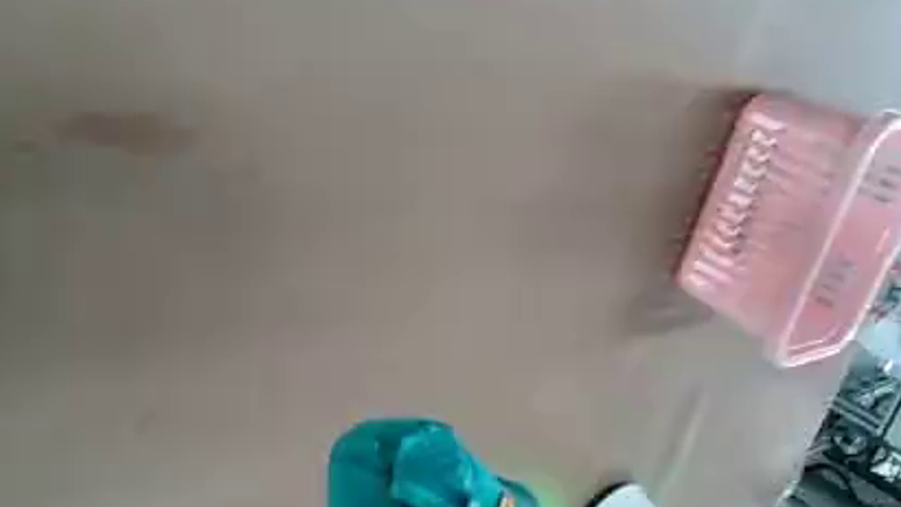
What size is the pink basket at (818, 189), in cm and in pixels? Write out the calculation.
Physical size ≈ 23.5 cm
Edge pixels: (760, 336), (849, 114)
Size in pixels = √((849 − 760)² + (336 − 114)²) = 239 px
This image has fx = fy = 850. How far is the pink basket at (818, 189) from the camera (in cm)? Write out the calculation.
Depth = focal length × physical size / size in pixels = 850 × 23.5 / 239 = 83.6 cm
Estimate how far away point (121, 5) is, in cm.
44.6
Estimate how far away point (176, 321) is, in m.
0.559
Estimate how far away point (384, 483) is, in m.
0.150
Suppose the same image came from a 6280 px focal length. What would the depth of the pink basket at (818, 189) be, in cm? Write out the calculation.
Depth = focal length × physical size / size in pixels = 6280 × 23.5 / 239 = 617.5 cm
